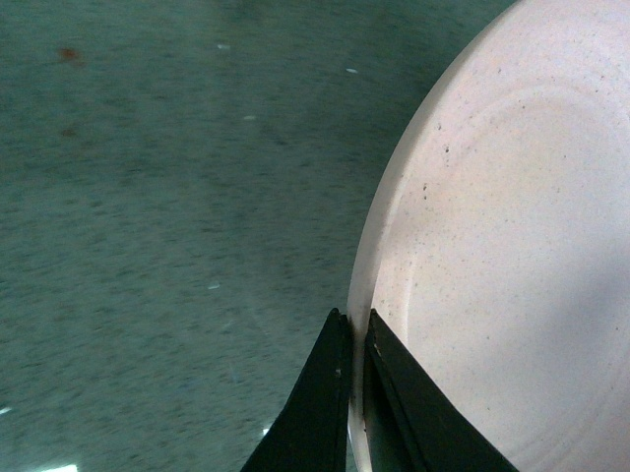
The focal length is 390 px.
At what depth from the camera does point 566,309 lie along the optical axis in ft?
0.517

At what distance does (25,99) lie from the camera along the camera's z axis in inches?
8.26

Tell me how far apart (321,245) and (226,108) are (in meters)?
0.102

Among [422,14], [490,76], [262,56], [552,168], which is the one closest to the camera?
[490,76]

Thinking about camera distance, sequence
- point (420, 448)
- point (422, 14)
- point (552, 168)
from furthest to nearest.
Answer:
point (422, 14) > point (552, 168) > point (420, 448)

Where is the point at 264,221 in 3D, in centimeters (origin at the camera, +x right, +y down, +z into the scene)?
(-3.1, -1.2, 23.9)

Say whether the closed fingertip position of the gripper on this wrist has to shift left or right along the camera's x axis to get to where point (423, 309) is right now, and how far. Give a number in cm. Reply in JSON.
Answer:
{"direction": "right", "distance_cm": 2.6}

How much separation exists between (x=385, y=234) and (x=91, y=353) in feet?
0.632

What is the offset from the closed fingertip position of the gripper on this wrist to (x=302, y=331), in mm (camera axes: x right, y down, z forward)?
(-16, 34, 140)

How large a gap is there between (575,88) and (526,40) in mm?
41

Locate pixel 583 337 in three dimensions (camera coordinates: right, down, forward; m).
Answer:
(0.114, 0.041, 0.165)

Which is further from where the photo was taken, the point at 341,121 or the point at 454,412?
the point at 341,121

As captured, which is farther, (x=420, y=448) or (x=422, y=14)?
(x=422, y=14)

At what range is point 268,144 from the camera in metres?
0.243

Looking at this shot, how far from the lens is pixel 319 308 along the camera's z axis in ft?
0.805

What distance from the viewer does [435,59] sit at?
0.921ft

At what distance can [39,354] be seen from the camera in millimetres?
203

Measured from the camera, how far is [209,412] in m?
0.224

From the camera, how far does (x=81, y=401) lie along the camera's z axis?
20.7cm

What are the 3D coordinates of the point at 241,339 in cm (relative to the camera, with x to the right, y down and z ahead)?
(-4.3, 5.8, 23.2)

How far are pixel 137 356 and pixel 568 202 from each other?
22.1 cm

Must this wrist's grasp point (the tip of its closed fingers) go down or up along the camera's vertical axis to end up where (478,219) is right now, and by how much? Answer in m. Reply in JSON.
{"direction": "up", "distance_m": 0.029}

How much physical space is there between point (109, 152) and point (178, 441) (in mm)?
166

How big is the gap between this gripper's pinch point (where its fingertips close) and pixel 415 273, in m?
0.032

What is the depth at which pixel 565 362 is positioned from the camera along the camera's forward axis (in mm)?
161

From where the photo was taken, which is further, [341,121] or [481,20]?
[481,20]

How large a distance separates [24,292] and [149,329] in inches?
2.57
